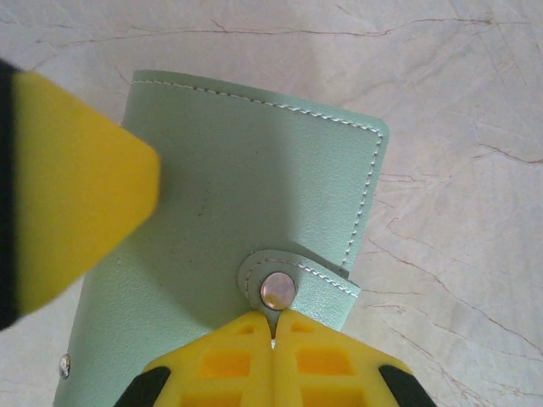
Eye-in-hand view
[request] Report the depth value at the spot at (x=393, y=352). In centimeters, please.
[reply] ~12.0 cm
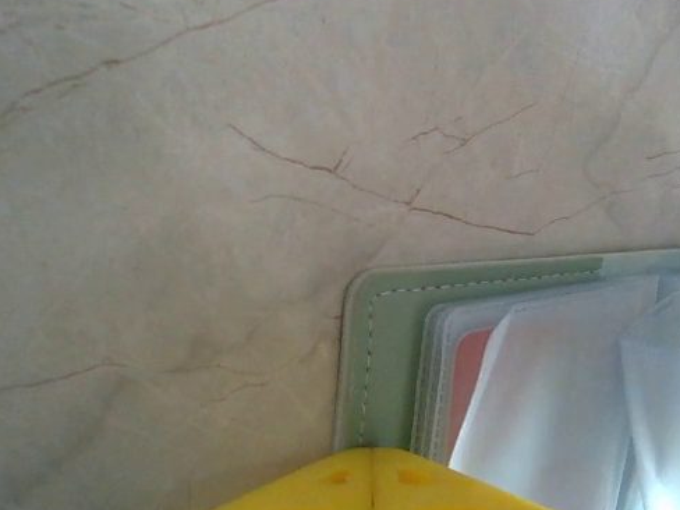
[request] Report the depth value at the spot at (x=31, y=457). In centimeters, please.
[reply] ~6.7 cm
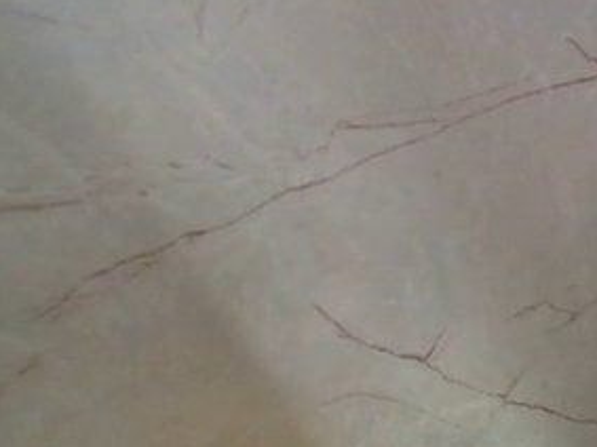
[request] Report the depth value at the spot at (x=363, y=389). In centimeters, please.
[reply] ~8.3 cm
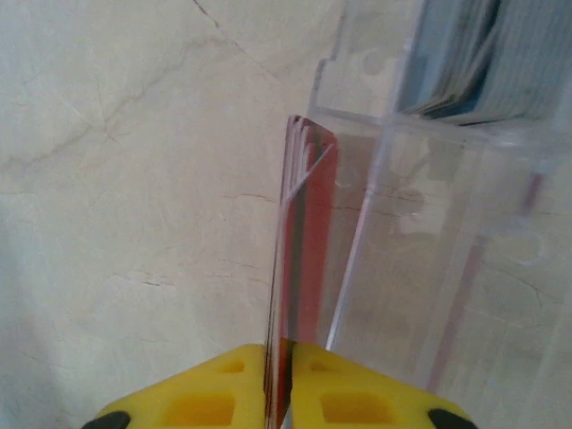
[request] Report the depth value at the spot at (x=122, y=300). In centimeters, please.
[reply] ~18.9 cm
